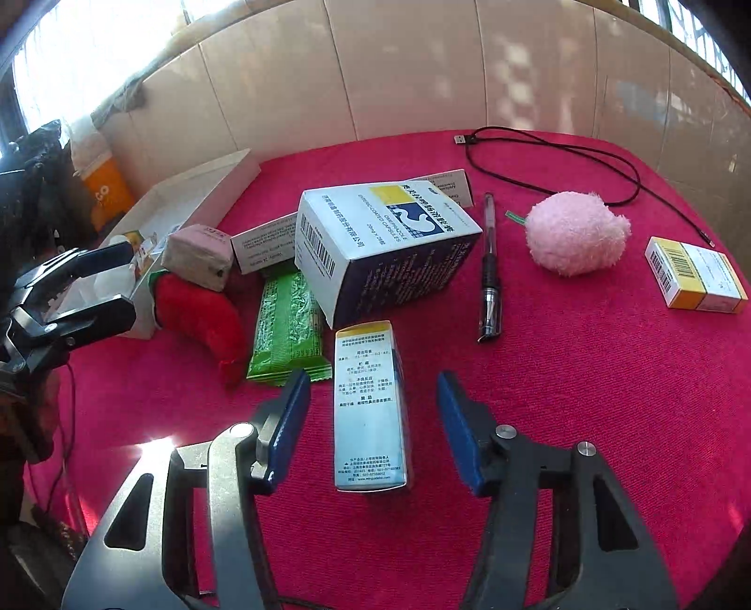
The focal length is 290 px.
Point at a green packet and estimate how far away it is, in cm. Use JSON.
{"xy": [288, 323], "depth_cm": 17.0}
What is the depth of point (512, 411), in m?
0.121
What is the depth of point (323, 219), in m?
0.117
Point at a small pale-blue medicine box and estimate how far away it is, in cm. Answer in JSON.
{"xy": [370, 408], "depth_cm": 10.2}
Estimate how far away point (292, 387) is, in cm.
10.1
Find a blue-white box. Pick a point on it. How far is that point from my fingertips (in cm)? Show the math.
Where the fingertips would meet: at (374, 387), depth ≈ 12.9 cm
Blue-white box: at (385, 244), depth ≈ 11.5 cm
Ahead = object depth − fingertip depth = 11.5 − 12.9 = -1.4 cm
Right of the fingertips ≈ 0.4 cm
Down from the fingertips ≈ -6.2 cm
Total distance = √(ahead² + right² + down²) = √((-1.4)² + 0.4² + (-6.2)²) = 6.4 cm
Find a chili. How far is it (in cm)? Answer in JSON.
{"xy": [202, 314], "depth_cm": 16.7}
